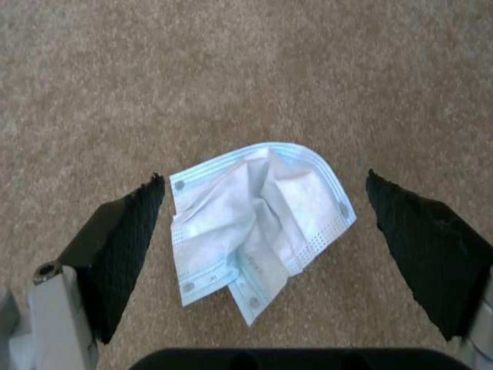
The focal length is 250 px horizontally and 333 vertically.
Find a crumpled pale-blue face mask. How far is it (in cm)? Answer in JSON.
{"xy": [257, 221], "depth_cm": 17.7}
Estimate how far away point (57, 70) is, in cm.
24.3
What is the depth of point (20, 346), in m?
0.065
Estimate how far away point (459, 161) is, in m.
0.213
